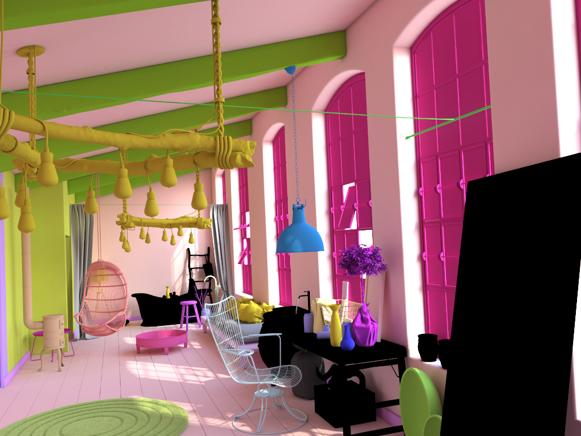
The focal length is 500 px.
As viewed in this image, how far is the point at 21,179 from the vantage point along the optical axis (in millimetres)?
3556

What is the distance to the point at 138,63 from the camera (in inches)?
186

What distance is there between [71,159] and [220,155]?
1.36m

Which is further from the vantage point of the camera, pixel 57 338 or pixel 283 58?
pixel 57 338

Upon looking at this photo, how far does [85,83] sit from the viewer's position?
4667 millimetres

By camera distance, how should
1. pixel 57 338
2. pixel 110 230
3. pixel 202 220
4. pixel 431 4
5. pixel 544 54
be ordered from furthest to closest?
1. pixel 110 230
2. pixel 202 220
3. pixel 57 338
4. pixel 431 4
5. pixel 544 54

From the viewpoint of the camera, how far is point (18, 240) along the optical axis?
820cm

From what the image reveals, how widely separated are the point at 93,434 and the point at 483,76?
4.69 metres

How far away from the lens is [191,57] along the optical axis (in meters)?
4.99

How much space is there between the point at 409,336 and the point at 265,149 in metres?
5.06

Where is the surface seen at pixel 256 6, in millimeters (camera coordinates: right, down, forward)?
(-286, -1809, 4191)

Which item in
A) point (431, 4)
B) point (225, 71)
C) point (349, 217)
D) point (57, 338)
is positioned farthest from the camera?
point (57, 338)

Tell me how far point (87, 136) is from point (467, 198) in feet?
8.55

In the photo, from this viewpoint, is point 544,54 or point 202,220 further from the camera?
point 202,220

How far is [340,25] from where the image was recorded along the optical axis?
5370mm

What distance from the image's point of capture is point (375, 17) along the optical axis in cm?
496

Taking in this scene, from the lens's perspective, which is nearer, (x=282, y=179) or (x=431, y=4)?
(x=431, y=4)

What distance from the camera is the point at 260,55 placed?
5246 mm

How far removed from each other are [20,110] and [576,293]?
4525 mm

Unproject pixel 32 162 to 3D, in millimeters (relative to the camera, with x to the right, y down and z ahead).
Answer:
(-1561, -373, 3046)

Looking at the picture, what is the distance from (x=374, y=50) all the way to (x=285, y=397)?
12.9ft

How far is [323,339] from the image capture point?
512 cm

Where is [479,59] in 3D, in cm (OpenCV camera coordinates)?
(147, -127, 391)
